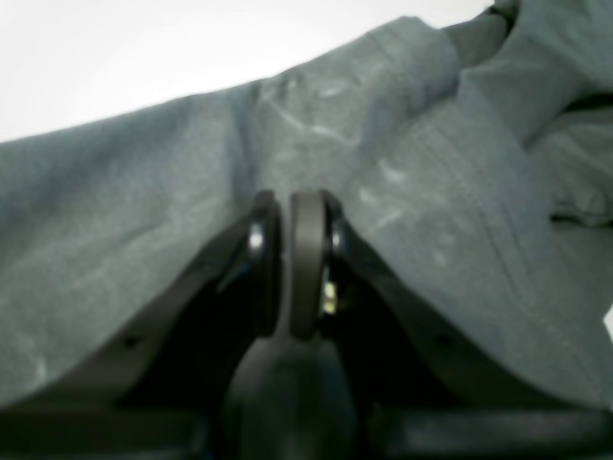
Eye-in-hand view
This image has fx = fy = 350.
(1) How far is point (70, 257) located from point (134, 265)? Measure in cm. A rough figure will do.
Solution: My estimate is 2 centimetres.
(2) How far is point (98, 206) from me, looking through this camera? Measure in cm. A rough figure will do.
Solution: Roughly 12 centimetres from the viewpoint.
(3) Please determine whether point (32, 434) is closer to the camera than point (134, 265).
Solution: yes
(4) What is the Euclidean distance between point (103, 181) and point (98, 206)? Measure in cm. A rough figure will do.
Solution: The distance is about 1 centimetre.
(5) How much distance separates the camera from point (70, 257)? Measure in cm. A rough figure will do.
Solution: 12 centimetres, roughly.
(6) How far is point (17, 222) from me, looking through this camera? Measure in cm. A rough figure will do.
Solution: Roughly 11 centimetres from the viewpoint.
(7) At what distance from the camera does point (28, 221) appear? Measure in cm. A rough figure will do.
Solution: 12 centimetres, roughly.
